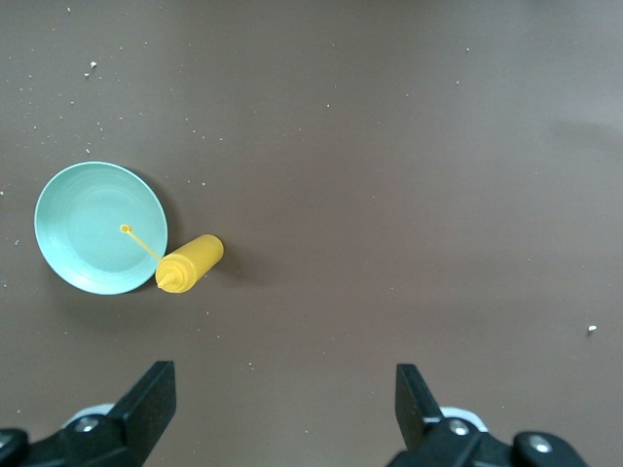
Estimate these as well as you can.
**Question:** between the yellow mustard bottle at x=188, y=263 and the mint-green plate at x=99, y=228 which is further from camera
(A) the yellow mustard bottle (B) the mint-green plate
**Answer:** (B) the mint-green plate

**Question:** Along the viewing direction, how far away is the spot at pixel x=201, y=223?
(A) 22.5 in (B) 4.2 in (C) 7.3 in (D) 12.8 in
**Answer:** (A) 22.5 in

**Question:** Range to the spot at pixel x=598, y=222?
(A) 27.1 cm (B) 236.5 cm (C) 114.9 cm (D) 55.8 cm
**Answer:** (D) 55.8 cm

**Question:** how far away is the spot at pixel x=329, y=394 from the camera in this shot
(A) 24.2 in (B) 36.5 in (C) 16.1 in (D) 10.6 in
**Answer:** (A) 24.2 in

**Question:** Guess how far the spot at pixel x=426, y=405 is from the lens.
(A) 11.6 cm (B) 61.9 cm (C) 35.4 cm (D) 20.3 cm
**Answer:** (A) 11.6 cm

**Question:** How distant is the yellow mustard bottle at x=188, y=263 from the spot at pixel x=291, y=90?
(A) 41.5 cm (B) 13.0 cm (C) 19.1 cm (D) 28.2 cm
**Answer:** (D) 28.2 cm

